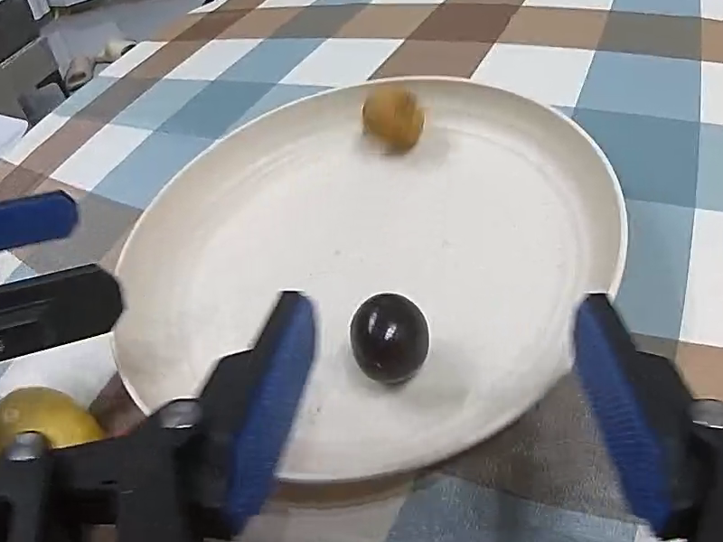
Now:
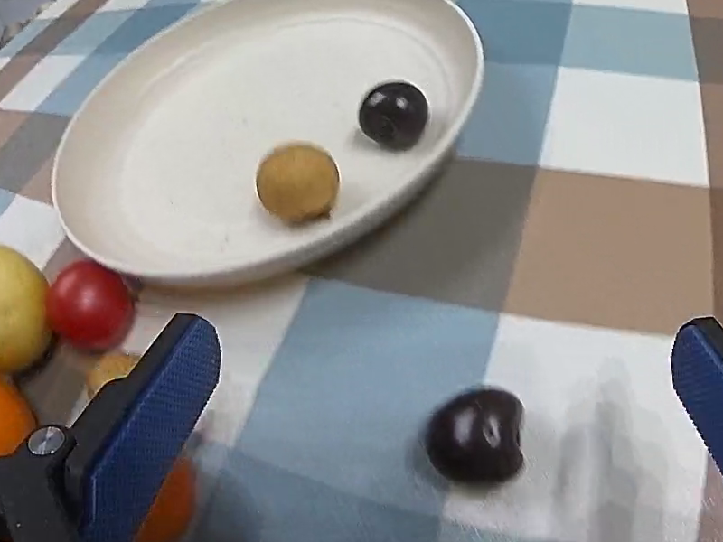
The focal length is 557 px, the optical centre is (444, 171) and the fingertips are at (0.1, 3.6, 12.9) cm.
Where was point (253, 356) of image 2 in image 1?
out of view
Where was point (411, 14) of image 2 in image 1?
[529, 134]
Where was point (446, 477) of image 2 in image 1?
out of view
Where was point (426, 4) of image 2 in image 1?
[547, 125]
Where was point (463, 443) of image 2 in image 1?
out of view
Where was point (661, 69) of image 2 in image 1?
out of view
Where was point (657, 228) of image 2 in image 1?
out of view
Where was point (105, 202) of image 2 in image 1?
[170, 328]
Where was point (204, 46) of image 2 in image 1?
[287, 150]
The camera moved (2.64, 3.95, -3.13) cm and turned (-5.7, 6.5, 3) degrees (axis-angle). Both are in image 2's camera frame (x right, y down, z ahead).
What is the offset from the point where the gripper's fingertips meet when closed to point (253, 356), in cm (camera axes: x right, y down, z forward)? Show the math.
Match in image 1: out of view, so can't triangulate
Estimated depth ≈ 17.3 cm
Right of the camera ≈ -6.5 cm
Down from the camera ≈ 6.2 cm
From the fingertips = (right, down, depth) - fingertips = (-6.5, 6.2, 17.3) - (0.1, 3.6, 12.9) = (-6.6, 2.6, 4.4) cm
Between the fingers? no
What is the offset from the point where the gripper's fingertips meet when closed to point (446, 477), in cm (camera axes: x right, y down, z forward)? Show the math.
Match in image 1: out of view, so can't triangulate
Estimated depth ≈ 13.2 cm
Right of the camera ≈ 0.0 cm
Down from the camera ≈ 8.1 cm
From the fingertips = (right, down, depth) - fingertips = (0.0, 8.1, 13.2) - (0.1, 3.6, 12.9) = (-0.1, 4.5, 0.3) cm
Between the fingers? no
